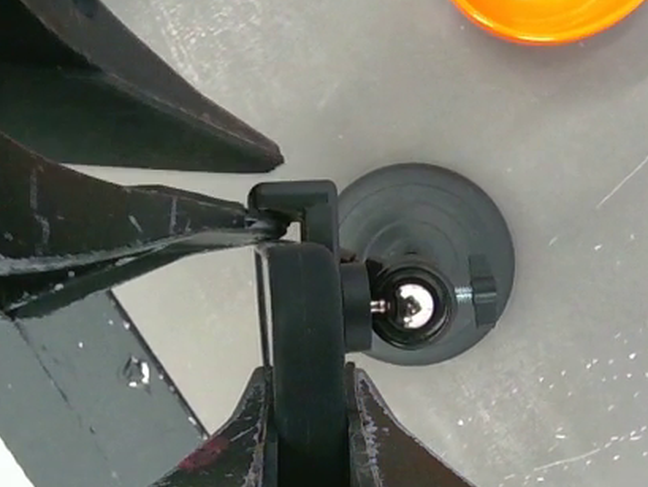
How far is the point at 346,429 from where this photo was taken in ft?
0.34

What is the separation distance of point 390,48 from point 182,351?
213 mm

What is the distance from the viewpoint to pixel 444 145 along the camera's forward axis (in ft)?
1.15

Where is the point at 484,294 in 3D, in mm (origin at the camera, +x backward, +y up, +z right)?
(-187, -15, 49)

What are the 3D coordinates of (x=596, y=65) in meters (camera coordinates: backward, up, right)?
(-0.336, 0.095, 0.146)

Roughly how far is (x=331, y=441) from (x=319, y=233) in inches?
2.88

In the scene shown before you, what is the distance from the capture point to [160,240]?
137 mm

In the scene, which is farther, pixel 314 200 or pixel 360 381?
pixel 314 200

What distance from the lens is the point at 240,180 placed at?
36.8 centimetres

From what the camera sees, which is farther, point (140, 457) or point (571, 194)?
point (140, 457)

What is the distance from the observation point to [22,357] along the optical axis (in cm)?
38.5

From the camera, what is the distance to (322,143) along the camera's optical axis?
0.36m

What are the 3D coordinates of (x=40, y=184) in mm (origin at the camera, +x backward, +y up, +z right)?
(-102, 9, -46)

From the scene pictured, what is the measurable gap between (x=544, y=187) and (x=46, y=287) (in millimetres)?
271

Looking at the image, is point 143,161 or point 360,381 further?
point 143,161

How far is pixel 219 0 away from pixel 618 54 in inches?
8.72

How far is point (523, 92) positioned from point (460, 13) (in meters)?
0.06

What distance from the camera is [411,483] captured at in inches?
3.12

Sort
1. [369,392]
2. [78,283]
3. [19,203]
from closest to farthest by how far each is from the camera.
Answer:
[19,203] < [369,392] < [78,283]

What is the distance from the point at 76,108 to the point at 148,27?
0.26 m

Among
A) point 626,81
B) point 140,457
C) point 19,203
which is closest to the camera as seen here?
point 19,203

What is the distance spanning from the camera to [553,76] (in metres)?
0.34

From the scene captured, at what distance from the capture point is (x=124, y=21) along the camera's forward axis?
0.37 meters
